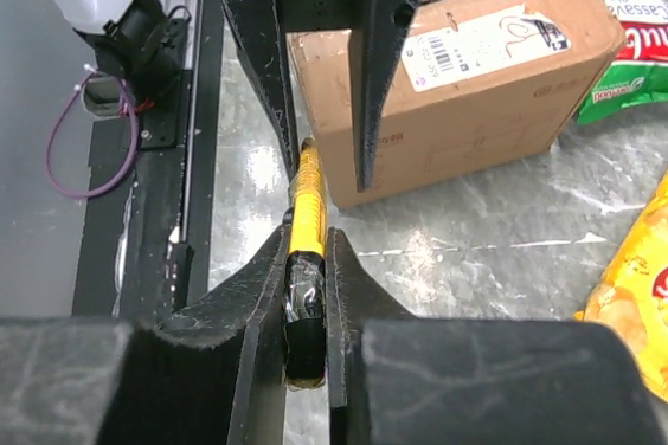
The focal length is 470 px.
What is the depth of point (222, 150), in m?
0.577
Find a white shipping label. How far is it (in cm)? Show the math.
Pixel: (500, 40)
Opposite edges: (405, 68), (554, 24)
Apparent span = √((554 - 405)² + (68 - 24)²) = 155 px
Actual span ≈ 12.6 cm
Distance from the camera = focal length × actual span / apparent span = 470 × 12.6 / 155 = 38.2 cm
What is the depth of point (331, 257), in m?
0.116
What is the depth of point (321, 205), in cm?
15.1
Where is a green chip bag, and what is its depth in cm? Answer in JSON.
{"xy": [653, 70], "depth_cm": 46.8}
